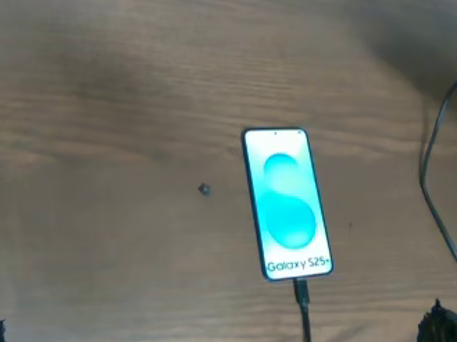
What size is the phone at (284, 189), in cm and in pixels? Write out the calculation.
Actual size: about 15.8 cm
Edges: (275, 128), (299, 276)
Apparent size = sqrt((299 - 275)^2 + (276 - 128)^2) = 150 px
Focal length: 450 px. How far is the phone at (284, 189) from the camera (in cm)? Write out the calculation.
Distance from the camera = focal length * actual size / apparent size = 450 * 15.8 / 150 = 47.4 cm
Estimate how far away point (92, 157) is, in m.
0.43
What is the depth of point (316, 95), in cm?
53.4
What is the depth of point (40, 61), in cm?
45.1
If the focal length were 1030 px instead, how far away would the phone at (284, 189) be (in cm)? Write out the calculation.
Distance from the camera = focal length * actual size / apparent size = 1030 * 15.8 / 150 = 108.5 cm
